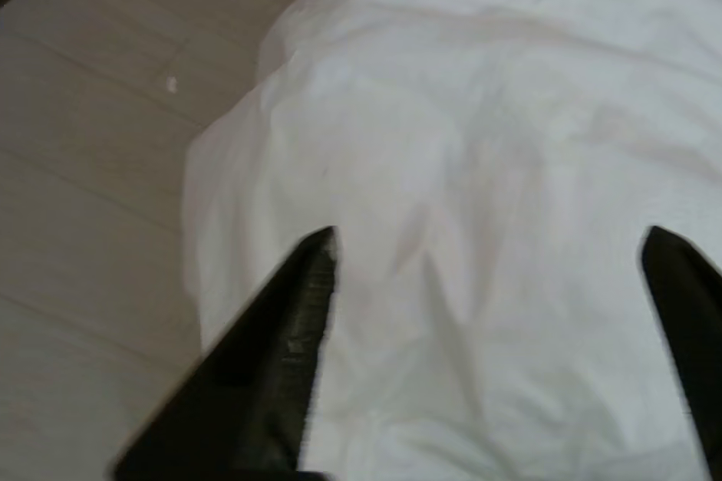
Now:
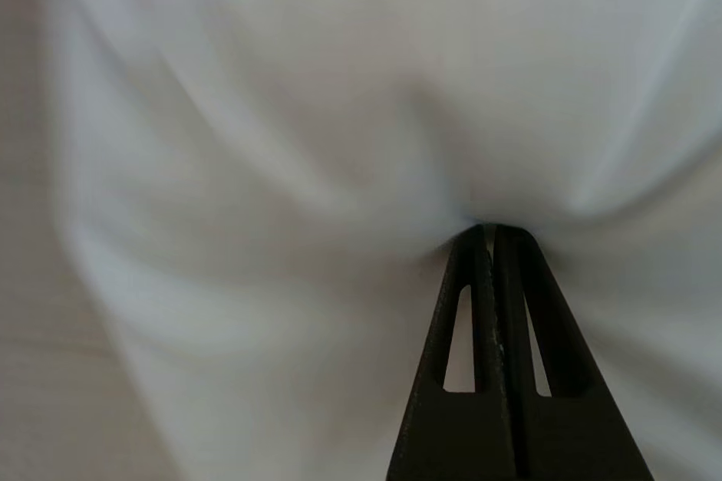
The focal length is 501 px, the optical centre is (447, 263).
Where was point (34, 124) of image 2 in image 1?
[66, 134]
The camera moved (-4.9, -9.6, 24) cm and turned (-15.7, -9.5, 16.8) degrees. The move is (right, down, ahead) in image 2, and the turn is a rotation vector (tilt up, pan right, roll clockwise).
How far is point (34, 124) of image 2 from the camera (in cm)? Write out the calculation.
In image 1: (66, 134)
Lens distortion: small
With the camera's turn undone = (66, 134) rotated by (15.7, 9.5, -16.8) degrees = (121, 105)
Shift in x = 121 - 34 = 87 px
Pixels from centre = 121 - 447 = -326 px
Depth = (focal length × move right - pixels from centre × move ahead) / shift = (501 × (-4.9) - (-326) × 24) / 87 = (-2454.9 - (-7824)) / 87 = 5369.1 / 87 = 61.7 cm
